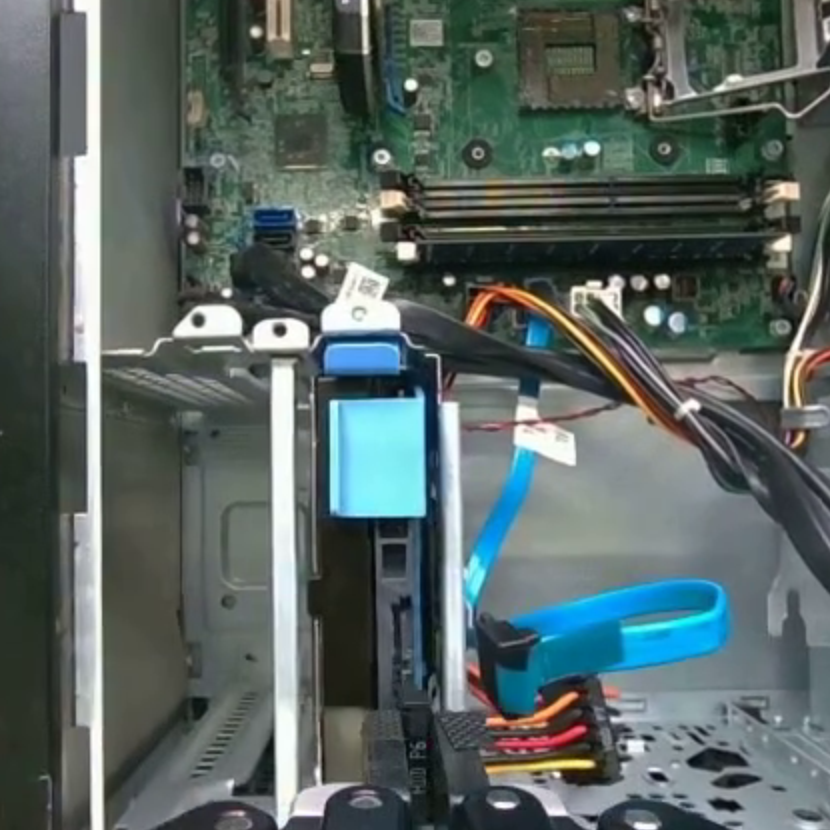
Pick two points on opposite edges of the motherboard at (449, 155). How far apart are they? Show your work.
Actual size: about 24.2 cm
Edge pixels: (185, 155), (789, 155)
Size in the image = 789 - 185 = 604 px
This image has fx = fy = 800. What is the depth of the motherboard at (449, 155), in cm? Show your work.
Distance = focal length * actual size / size in the image = 800 * 24.2 / 604 = 32.1 cm
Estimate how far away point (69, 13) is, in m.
0.169
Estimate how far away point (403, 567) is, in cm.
18.0
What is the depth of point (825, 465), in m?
0.279
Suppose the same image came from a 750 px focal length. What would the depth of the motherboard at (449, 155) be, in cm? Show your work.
Distance = focal length * actual size / size in the image = 750 * 24.2 / 604 = 30.0 cm
